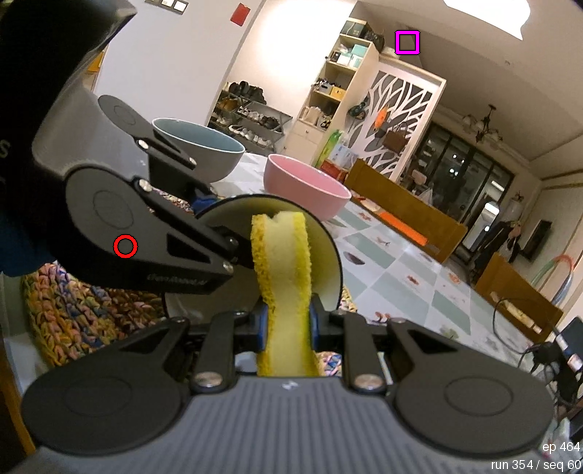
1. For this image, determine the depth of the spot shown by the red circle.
~7.8cm
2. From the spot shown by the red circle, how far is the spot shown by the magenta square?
~399.6cm
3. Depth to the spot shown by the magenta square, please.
~265.1cm
